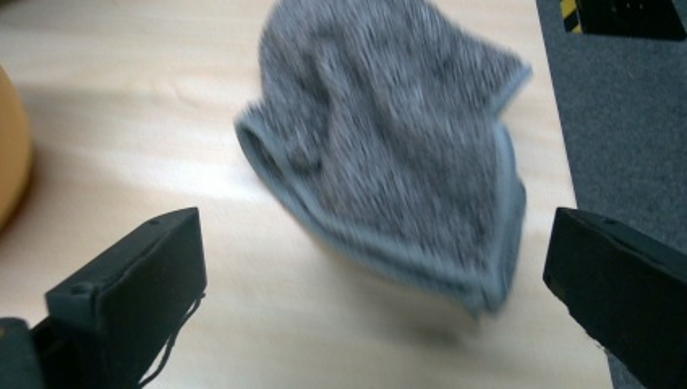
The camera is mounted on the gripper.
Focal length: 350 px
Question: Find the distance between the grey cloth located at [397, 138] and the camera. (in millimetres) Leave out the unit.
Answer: 132

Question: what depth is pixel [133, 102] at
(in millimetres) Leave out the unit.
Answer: 197

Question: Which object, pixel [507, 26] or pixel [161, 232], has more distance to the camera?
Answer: pixel [507, 26]

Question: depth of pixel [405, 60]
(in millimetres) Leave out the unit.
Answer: 143

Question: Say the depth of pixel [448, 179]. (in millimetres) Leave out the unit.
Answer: 125

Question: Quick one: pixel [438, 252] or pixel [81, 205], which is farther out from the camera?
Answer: pixel [81, 205]

